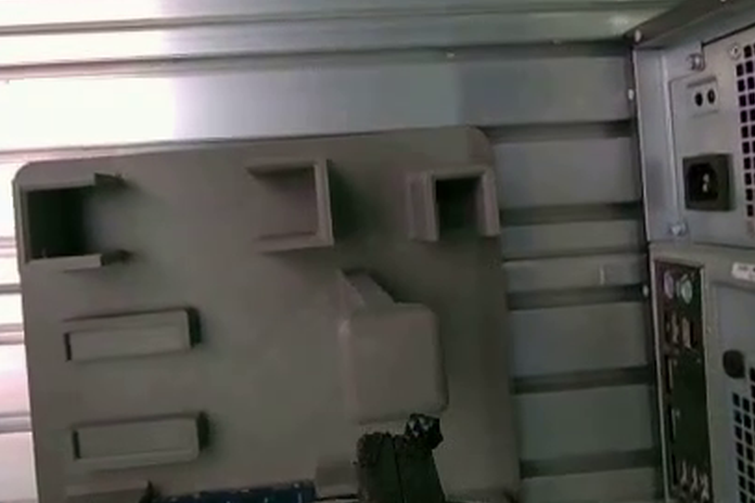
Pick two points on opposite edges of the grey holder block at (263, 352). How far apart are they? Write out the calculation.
Physical span ≈ 21.8 cm
Endpoints: (29, 375), (509, 328)
Apparent span = √((509 − 29)² + (375 − 328)²) = 482 px
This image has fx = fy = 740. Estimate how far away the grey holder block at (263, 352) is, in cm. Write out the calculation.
Distance from the camera = focal length × physical span ÷ apparent span = 740 × 21.8 ÷ 482 = 33.5 cm
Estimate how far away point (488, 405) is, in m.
0.340
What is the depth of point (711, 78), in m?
0.309
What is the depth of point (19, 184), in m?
0.291
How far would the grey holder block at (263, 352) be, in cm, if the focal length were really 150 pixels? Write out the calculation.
Distance from the camera = focal length × physical span ÷ apparent span = 150 × 21.8 ÷ 482 = 6.8 cm
